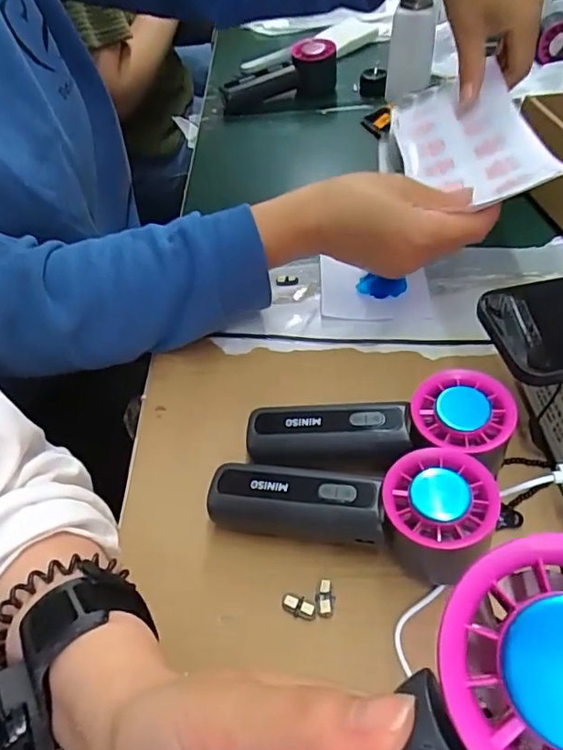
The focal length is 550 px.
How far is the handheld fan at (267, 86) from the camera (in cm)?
72.1
